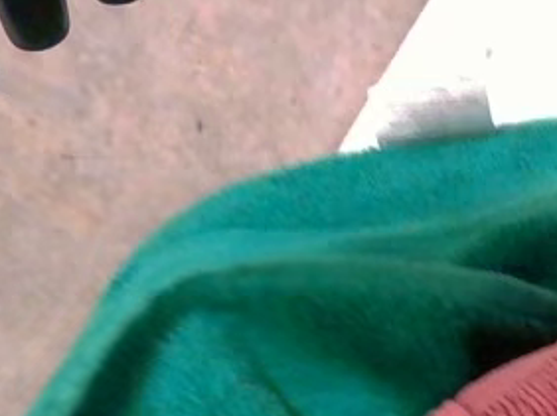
Need to know how much deeper the spot at x=180, y=182 is than the spot at x=388, y=357. The spot at x=180, y=182 sits deeper in the scene than the spot at x=388, y=357, by 382 millimetres.
Where along the depth axis is the spot at x=346, y=93, counting from the camera? The distance from the camera to the spot at x=346, y=93 is 600 millimetres.
Distance from camera: which is greater, the spot at x=194, y=52 or the spot at x=457, y=328? In terms of distance to the camera, between the spot at x=194, y=52 and the spot at x=457, y=328 the larger belongs to the spot at x=194, y=52.
From where this photo was taken, how far away is the spot at x=348, y=42? The estimated depth of the spot at x=348, y=42 from the camera is 594 millimetres.
In this picture, how far from the camera is the spot at x=125, y=223? The spot at x=125, y=223 lies at roughly 574 millimetres from the camera.
